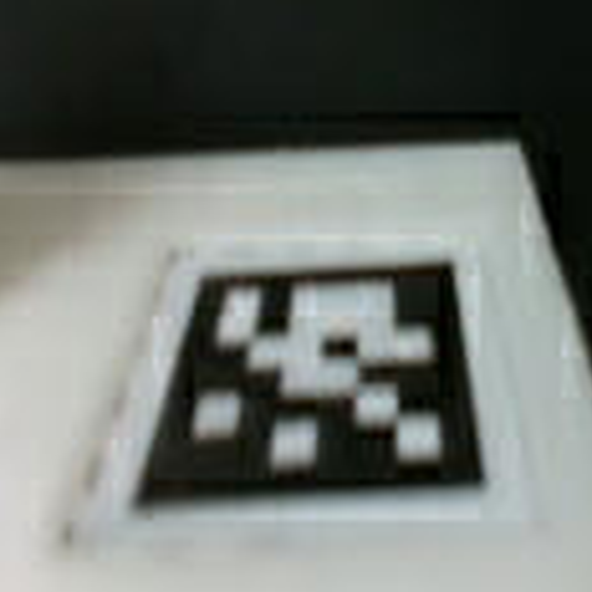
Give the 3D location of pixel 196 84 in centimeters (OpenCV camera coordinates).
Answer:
(-1.0, -1.2, 8.4)

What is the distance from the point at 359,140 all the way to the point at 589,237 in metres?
0.025

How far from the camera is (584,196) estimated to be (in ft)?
0.271

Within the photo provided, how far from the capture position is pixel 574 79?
80 millimetres

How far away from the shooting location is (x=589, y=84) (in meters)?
0.080

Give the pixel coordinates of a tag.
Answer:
(313,380)

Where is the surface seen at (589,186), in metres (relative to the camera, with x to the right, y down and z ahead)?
(0.031, -0.006, 0.082)

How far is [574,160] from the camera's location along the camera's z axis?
8.2cm

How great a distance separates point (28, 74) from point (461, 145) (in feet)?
0.146

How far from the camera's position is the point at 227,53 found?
0.083m

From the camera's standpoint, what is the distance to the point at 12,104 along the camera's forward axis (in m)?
0.086

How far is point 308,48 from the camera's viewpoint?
3.23 inches

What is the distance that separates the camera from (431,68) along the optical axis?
0.267 feet
